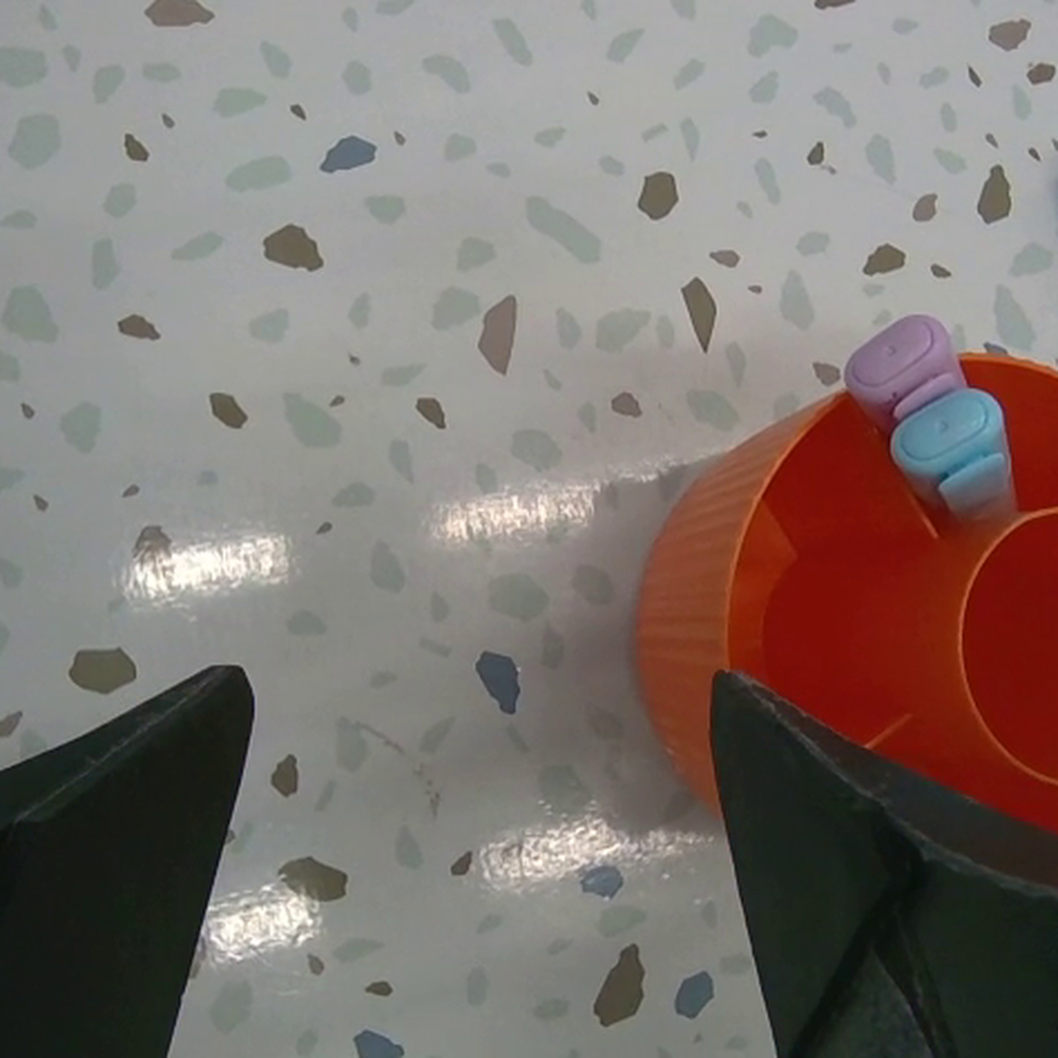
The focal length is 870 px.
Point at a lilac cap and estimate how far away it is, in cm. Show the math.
Pixel: (905, 367)
Edge pixels: (881, 332), (923, 406)
Size in pixels = √((923 − 881)² + (406 − 332)²) = 85 px
Real size ≈ 1.9 cm
Distance = focal length × real size ÷ size in pixels = 870 × 1.9 ÷ 85 = 19.4 cm
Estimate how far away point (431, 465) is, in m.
0.288
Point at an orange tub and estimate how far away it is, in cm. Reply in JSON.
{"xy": [1018, 659], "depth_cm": 23.6}
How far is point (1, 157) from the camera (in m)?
0.271
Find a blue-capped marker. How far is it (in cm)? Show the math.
Pixel: (949, 447)
Edge pixels: (898, 465), (1008, 448)
Size in pixels = √((1008 − 898)² + (465 − 448)²) = 111 px
Real size ≈ 2.3 cm
Distance = focal length × real size ÷ size in pixels = 870 × 2.3 ÷ 111 = 18.0 cm
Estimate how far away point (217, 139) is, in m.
0.284
